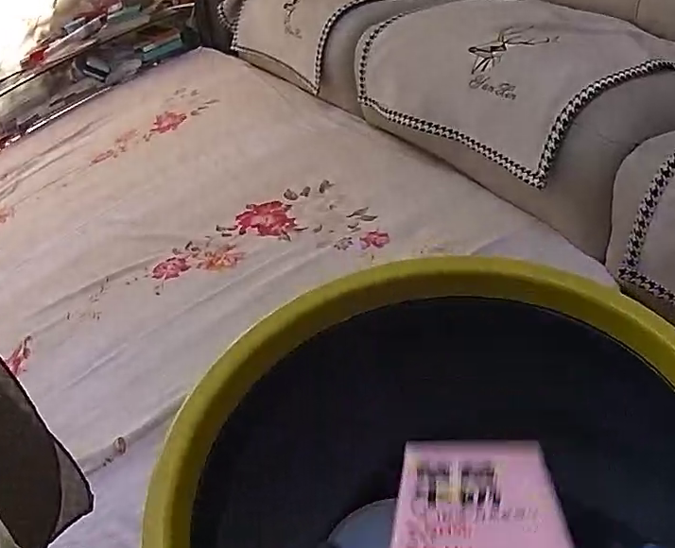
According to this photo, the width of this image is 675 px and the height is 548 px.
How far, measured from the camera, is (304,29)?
4.813 ft

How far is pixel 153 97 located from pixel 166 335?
3.962 ft

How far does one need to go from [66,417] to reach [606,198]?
0.928 meters

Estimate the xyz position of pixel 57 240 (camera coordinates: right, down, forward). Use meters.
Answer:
(-0.681, -0.115, 1.295)

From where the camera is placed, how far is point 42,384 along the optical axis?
937mm

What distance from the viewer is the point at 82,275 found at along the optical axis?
1156 mm

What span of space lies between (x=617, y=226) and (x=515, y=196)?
240 millimetres

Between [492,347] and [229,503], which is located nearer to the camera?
[229,503]

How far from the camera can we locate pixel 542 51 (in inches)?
37.84

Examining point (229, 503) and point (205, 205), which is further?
point (205, 205)

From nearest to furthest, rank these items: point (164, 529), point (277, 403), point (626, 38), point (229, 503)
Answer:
point (164, 529) < point (229, 503) < point (277, 403) < point (626, 38)

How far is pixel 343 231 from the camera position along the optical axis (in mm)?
1103

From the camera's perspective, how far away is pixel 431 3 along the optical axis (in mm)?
1339

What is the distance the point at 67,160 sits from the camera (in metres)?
1.652

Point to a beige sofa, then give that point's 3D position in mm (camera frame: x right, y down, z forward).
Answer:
(585,16), at (510, -620, 1160)

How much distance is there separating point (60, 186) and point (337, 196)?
864 millimetres

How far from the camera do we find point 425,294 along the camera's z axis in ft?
0.862

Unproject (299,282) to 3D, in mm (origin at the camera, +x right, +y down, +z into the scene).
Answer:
(-66, 14, 1006)
